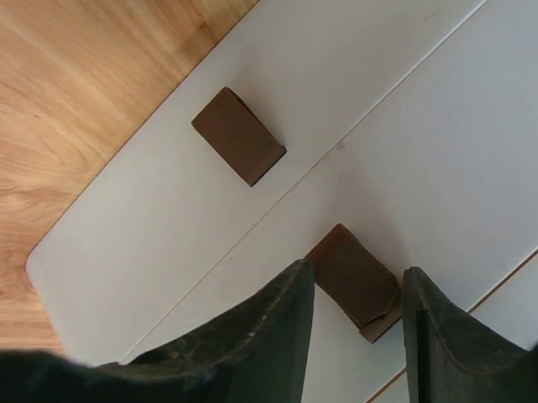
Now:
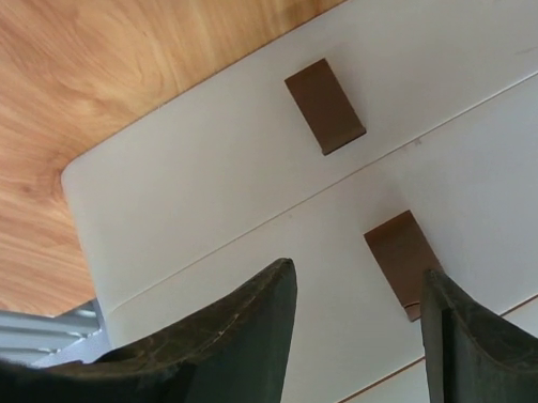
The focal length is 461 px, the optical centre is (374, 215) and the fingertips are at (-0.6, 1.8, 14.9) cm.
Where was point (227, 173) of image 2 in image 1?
[164, 232]
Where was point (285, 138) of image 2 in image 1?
[210, 180]
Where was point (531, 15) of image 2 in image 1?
out of view
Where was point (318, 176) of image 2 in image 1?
[248, 211]
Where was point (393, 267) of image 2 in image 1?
[341, 287]
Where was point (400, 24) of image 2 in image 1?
[298, 26]
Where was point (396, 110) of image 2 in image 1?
[312, 119]
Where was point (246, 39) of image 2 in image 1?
[151, 89]
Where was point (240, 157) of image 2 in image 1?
[172, 212]
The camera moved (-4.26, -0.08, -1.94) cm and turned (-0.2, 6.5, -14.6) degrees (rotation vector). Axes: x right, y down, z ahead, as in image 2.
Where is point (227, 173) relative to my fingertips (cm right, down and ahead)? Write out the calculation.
Same point in image 1: (164, 232)
Lens distortion: small
Without the rotation = (164, 232) rotated by (0.2, -6.5, 14.6) degrees = (101, 168)
Shift in x = 101 - 227 = -126 px
Pixels from centre = 101 - 374 = -273 px
Depth = (focal length * move right - pixels from centre * move ahead) / shift = (461 * (-4.26) - (-273) * (-1.94)) / (-126) = (-1963.86 - 529.62) / (-126) = -2493.48 / (-126) = 19.8 cm
Right of the camera = (x - centre x) * depth / focal length = (227 - 374) * 19.8 / 461 = -6.3 cm
Down from the camera = (y - centre y) * depth / focal length = (173 - 215) * 19.8 / 461 = -1.8 cm
Offset = (right, down, depth) - fingertips = (-6.3, -1.8, 19.8) - (-0.6, 1.8, 14.9) = (-5.7, -3.6, 4.9) cm
Would the fingertips close on that exact spot? no
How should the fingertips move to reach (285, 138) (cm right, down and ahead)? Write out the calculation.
Same point in image 1: (210, 180)
Lens distortion: small
Without the rotation = (210, 180) rotated by (0.2, -6.5, 14.6) degrees = (164, 128)
Shift in x = 164 - 285 = -121 px
Pixels from centre = 164 - 374 = -210 px
Depth = (focal length * move right - pixels from centre * move ahead) / shift = (461 * (-4.26) - (-210) * (-1.94)) / (-121) = (-1963.86 - 407.4) / (-121) = -2371.26 / (-121) = 19.6 cm
Right of the camera = (x - centre x) * depth / focal length = (285 - 374) * 19.6 / 461 = -3.8 cm
Down from the camera = (y - centre y) * depth / focal length = (138 - 215) * 19.6 / 461 = -3.3 cm
Offset = (right, down, depth) - fingertips = (-3.8, -3.3, 19.6) - (-0.6, 1.8, 14.9) = (-3.2, -5.1, 4.7) cm
Would the fingertips close on that exact spot? no
